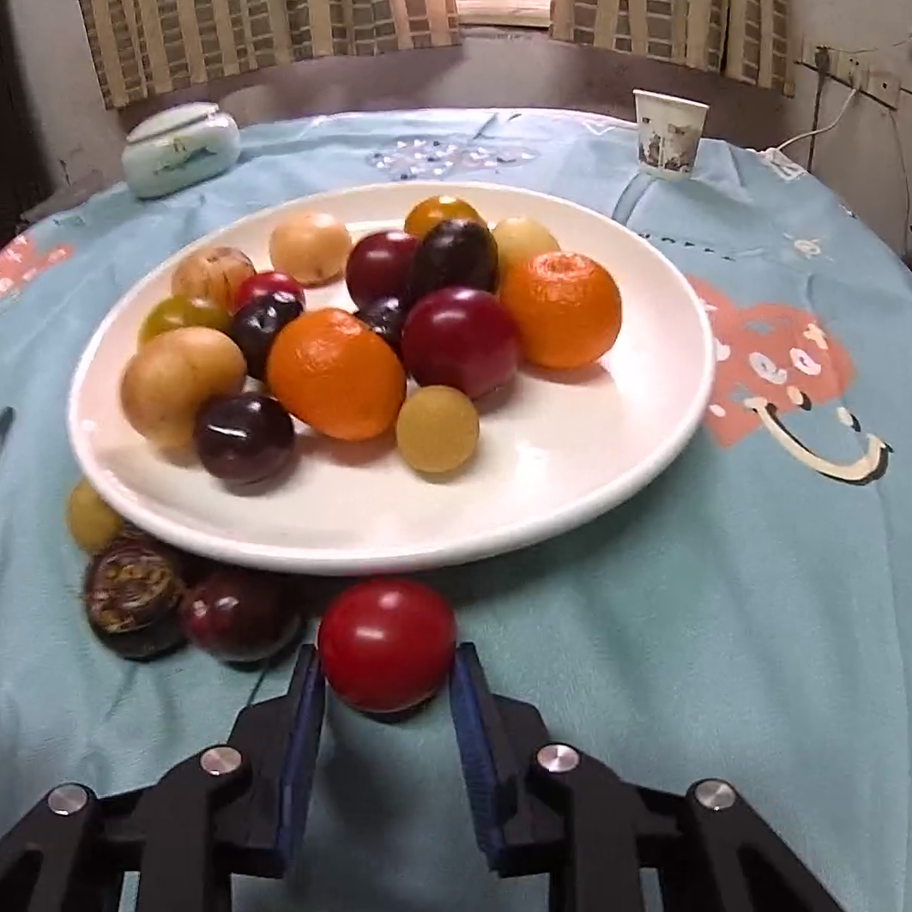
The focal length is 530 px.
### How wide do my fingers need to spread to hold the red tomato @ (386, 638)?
30 mm

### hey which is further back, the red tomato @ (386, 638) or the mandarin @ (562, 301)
the mandarin

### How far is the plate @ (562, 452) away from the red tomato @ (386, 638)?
91 mm

